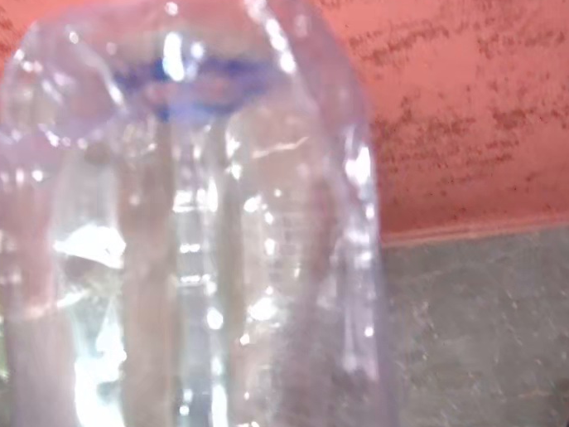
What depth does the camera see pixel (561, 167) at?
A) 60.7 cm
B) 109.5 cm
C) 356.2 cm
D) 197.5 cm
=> A
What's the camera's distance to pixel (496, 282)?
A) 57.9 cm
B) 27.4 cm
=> A
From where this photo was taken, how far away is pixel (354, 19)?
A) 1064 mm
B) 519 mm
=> B
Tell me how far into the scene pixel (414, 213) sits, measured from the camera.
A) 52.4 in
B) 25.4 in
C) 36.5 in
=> B
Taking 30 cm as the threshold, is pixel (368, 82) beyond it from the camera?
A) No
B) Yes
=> B
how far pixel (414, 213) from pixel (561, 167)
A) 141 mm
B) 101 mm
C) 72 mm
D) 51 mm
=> A
